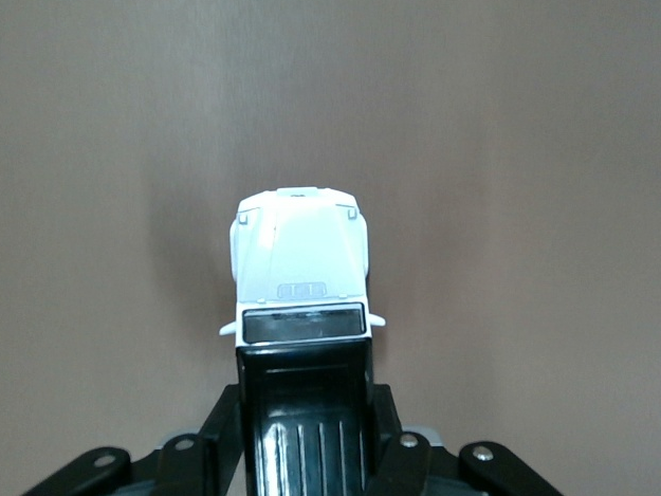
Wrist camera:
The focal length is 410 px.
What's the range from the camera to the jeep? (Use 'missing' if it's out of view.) ~0.146 meters
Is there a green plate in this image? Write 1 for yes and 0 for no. 0
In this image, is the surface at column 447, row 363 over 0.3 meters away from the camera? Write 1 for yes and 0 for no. 0
